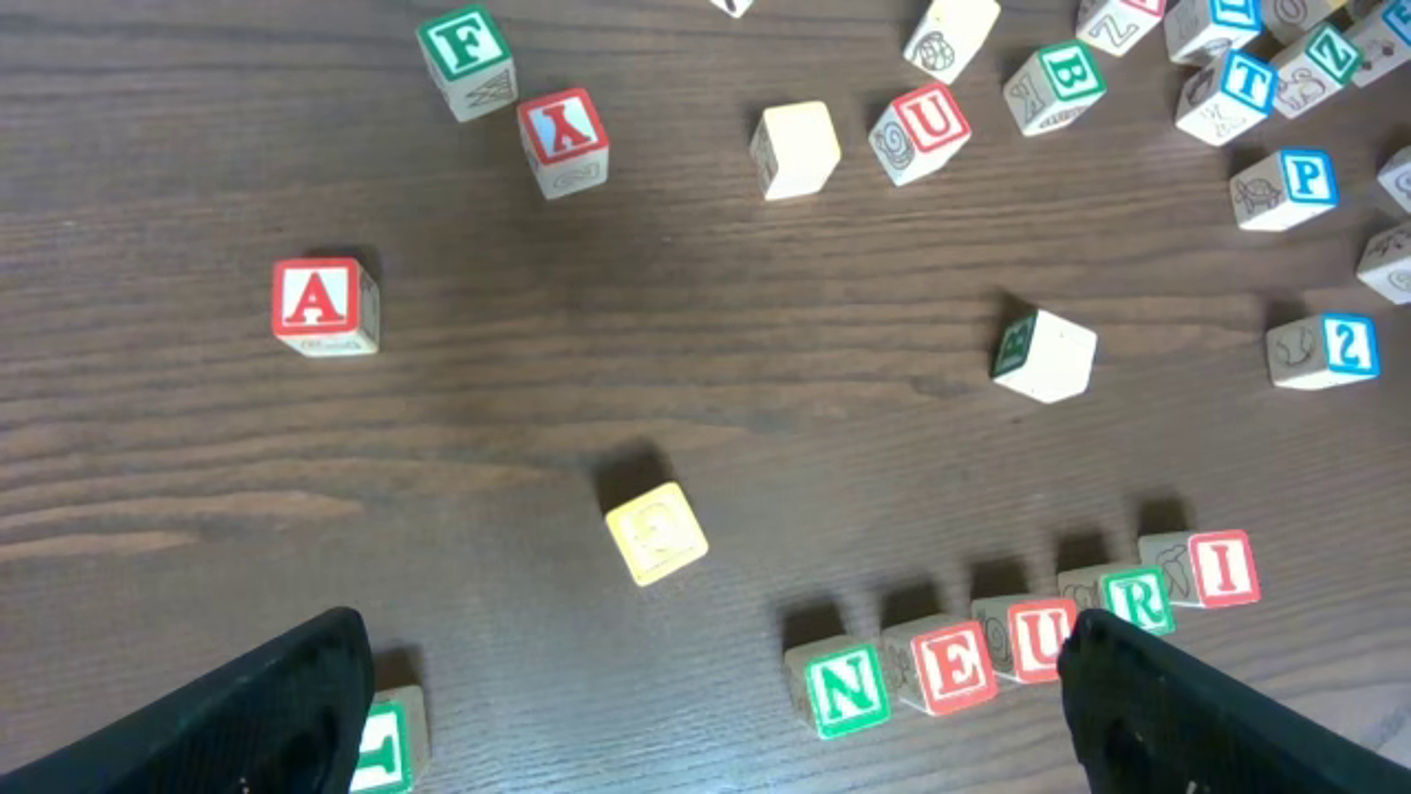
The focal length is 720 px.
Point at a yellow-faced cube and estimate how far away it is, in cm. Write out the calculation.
Location: (658, 537)
Opposite edges: (620, 552), (693, 515)
Apparent size = √((693 - 620)² + (552 - 515)²) = 82 px
Real size ≈ 3.0 cm
Depth = focal length × real size / apparent size = 720 × 3.0 / 82 = 26.3 cm
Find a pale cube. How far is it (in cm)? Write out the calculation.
Location: (1326, 356)
Opposite edges: (1315, 316), (1330, 387)
Apparent size = √((1330 - 1315)² + (387 - 316)²) = 73 px
Real size ≈ 3.6 cm
Depth = focal length × real size / apparent size = 720 × 3.6 / 73 = 35.5 cm
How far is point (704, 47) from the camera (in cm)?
35.1
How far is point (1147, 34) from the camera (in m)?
0.399
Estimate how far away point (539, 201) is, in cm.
32.0
